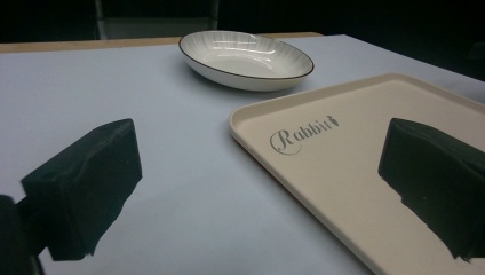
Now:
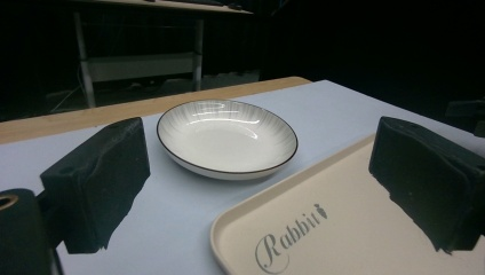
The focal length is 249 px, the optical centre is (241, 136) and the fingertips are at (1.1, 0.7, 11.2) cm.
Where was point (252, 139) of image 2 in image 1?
[269, 68]
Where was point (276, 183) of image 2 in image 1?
[292, 94]
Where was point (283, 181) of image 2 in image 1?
[298, 94]
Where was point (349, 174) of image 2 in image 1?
[363, 100]
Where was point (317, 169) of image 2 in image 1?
[331, 91]
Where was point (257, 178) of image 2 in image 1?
[273, 90]
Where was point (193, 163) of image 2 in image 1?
[213, 67]
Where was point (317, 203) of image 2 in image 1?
[330, 115]
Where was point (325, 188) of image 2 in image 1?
[338, 106]
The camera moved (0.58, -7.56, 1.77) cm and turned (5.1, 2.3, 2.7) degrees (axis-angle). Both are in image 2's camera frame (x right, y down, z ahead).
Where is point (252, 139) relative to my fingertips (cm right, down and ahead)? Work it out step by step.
Same point in image 1: (269, 68)
Lens distortion: small
Corrected for the turn = (269, 68) rotated by (-5.1, -2.3, -2.7) degrees = (256, 91)
Disparity in y = 91 − 139 = -48 px
Pixels from centre = 91 − 136 = -45 px
Depth = (focal length × move down − pixels from centre × move ahead) / disparity = (249 × (-7.56) − (-45) × 1.77) / (-48) = (-1882.44 − (-79.65)) / (-48) = -1802.79 / (-48) = 37.6 cm
Right of the camera ≈ 1.6 cm
Down from the camera ≈ 0.3 cm
Offset = (right, down, depth) − fingertips = (1.6, 0.3, 37.6) − (1.1, 0.7, 11.2) = (0.5, -0.4, 26.4) cm
Between the fingers? no
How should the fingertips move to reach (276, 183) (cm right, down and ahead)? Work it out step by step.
Same point in image 1: (292, 94)
Lens distortion: small
Corrected for the turn = (292, 94) rotated by (-5.1, -2.3, -2.7) degrees = (280, 115)
Disparity in y = 115 − 183 = -68 px
Pixels from centre = 115 − 136 = -21 px
Depth = (focal length × move down − pixels from centre × move ahead) / disparity = (249 × (-7.56) − (-21) × 1.77) / (-68) = (-1882.44 − (-37.17)) / (-68) = -1845.27 / (-68) = 27.1 cm
Right of the camera = (x − centre x) × depth / focal length = (276 − 241) × 27.1 / 249 = 3.8 cm
Down from the camera = (y − centre y) × depth / focal length = (183 − 136) × 27.1 / 249 = 5.1 cm
Offset = (right, down, depth) − fingertips = (3.8, 5.1, 27.1) − (1.1, 0.7, 11.2) = (2.7, 4.4, 15.9) cm
Between the fingers? no
